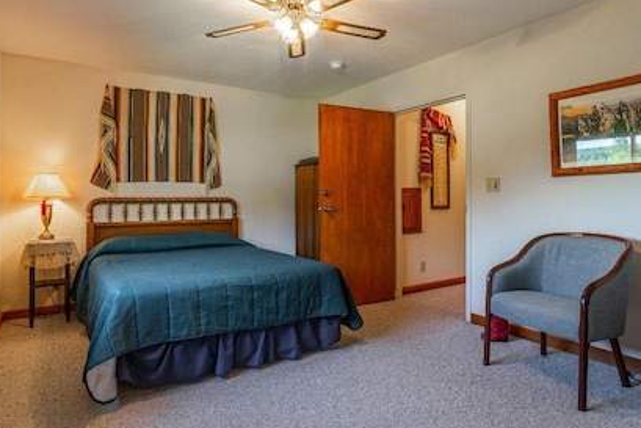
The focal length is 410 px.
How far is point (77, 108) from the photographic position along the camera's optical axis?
12.8 ft

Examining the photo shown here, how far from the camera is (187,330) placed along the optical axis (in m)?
2.38

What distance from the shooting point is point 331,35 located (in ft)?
10.8

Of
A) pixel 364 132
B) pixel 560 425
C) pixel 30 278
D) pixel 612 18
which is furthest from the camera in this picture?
pixel 364 132

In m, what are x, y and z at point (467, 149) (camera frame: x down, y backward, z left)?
(-0.58, -3.73, -1.30)

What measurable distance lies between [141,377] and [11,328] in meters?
1.89

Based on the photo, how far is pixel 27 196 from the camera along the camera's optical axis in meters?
3.44

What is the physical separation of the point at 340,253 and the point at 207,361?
192cm

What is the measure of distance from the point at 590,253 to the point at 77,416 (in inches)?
122

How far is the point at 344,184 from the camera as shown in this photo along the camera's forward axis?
4126mm

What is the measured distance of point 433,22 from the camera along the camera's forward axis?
3097 mm

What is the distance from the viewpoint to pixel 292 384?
2.47 metres

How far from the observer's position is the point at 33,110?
3.69 metres

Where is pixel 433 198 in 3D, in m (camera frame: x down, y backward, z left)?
(-0.20, -5.15, -1.38)

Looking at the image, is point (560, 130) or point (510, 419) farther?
point (560, 130)

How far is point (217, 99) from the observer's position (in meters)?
4.69

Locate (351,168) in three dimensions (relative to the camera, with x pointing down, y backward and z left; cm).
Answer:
(-47, -417, -31)

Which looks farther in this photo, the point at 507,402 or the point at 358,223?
the point at 358,223

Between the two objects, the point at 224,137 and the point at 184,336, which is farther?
the point at 224,137

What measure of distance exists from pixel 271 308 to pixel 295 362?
0.42 metres

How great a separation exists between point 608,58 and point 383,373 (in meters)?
2.54

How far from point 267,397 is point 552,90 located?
2.89 metres

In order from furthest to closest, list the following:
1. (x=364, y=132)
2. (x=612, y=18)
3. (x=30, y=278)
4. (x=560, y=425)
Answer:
(x=364, y=132)
(x=30, y=278)
(x=612, y=18)
(x=560, y=425)
